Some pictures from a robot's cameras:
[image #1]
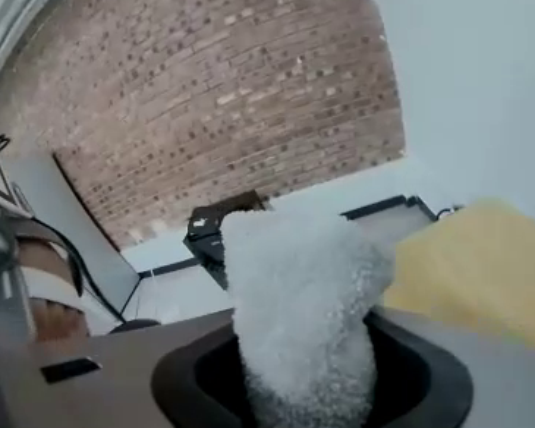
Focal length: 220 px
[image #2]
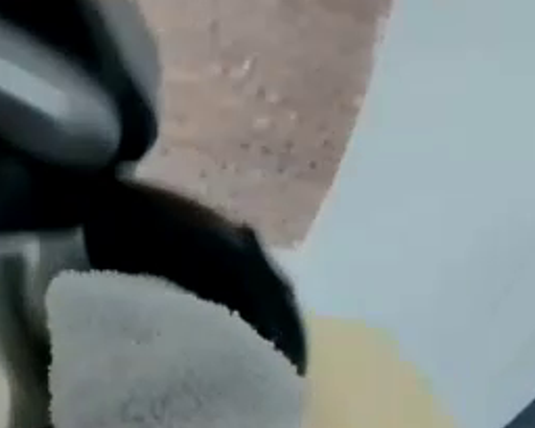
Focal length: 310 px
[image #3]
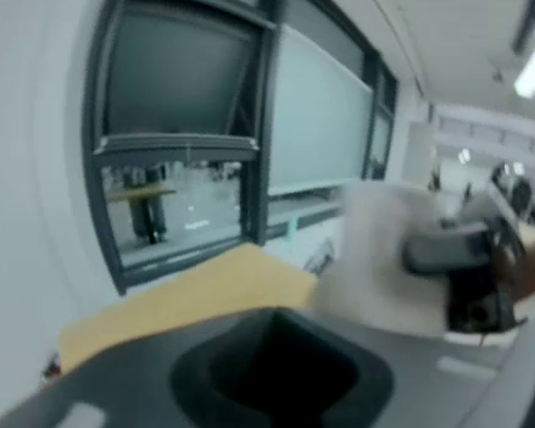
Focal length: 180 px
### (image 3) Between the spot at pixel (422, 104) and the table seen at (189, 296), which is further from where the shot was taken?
the spot at pixel (422, 104)

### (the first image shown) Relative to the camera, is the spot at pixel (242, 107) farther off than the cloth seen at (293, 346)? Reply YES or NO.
YES

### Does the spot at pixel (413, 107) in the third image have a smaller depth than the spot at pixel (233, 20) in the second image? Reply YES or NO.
NO

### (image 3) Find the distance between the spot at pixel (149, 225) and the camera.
1.65 m

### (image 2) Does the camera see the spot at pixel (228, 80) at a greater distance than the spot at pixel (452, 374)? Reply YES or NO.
YES

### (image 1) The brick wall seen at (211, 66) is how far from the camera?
1.08 m

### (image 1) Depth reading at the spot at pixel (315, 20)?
0.87 m

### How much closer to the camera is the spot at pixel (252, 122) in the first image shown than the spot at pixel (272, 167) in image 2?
0.21 m

